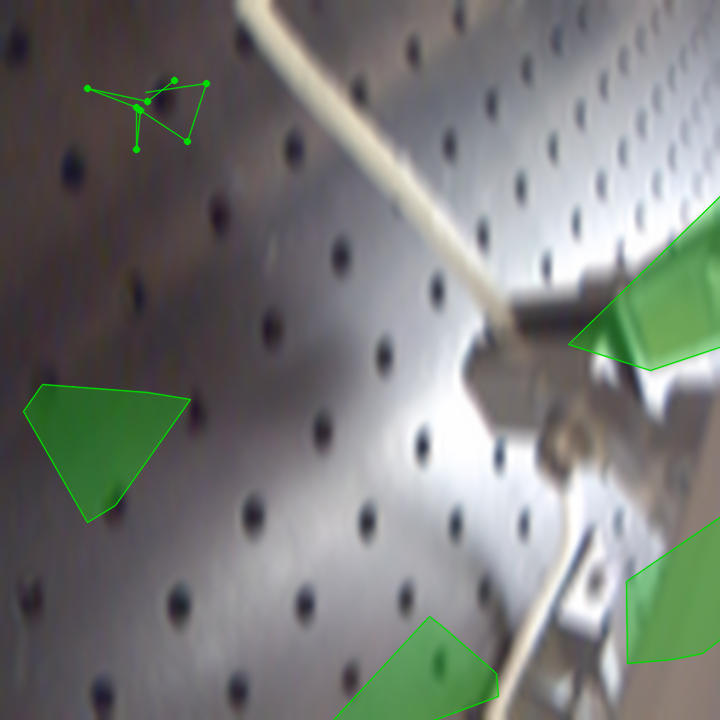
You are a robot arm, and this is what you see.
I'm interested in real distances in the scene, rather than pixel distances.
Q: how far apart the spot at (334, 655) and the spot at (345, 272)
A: 0.079 m
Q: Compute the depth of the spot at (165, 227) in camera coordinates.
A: 0.127 m
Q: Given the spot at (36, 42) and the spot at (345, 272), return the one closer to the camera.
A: the spot at (36, 42)
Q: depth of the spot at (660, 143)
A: 0.266 m
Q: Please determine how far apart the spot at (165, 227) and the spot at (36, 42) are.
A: 0.044 m
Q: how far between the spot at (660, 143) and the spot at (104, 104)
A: 0.258 m
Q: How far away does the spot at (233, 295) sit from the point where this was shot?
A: 0.137 m
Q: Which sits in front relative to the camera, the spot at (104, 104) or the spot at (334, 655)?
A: the spot at (104, 104)
